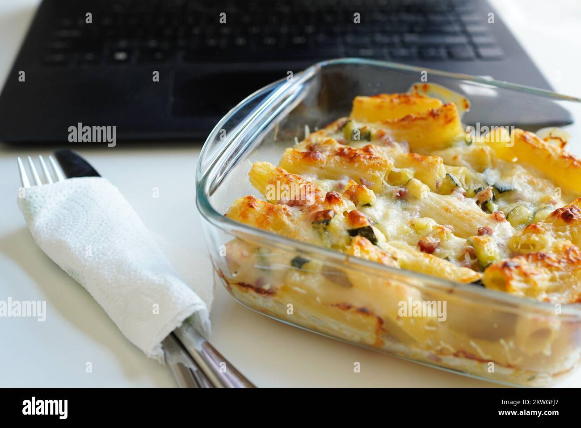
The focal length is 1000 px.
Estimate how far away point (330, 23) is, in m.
0.829
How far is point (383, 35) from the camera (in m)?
0.814
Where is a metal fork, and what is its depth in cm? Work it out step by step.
Location: (183, 339)
Endpoints: (19, 157), (221, 386)
Apparent span = √((221 - 19)² + (386 - 157)²) = 305 px
Actual span ≈ 15.3 cm
Depth = focal length × actual span / apparent span = 1000 × 15.3 / 305 = 50.2 cm
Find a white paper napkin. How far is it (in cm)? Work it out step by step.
Location: (115, 259)
Endpoints: (35, 186), (206, 334)
Apparent span = √((206 - 35)² + (334 - 186)²) = 226 px
Actual span ≈ 12.4 cm
Depth = focal length × actual span / apparent span = 1000 × 12.4 / 226 = 54.9 cm
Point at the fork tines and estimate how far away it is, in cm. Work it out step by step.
Location: (44, 169)
Endpoints: (19, 172), (62, 172)
Apparent span = 62 - 19 = 43 px
Actual span ≈ 2.7 cm
Depth = focal length × actual span / apparent span = 1000 × 2.7 / 43 = 62.8 cm
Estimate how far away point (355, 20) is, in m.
0.827
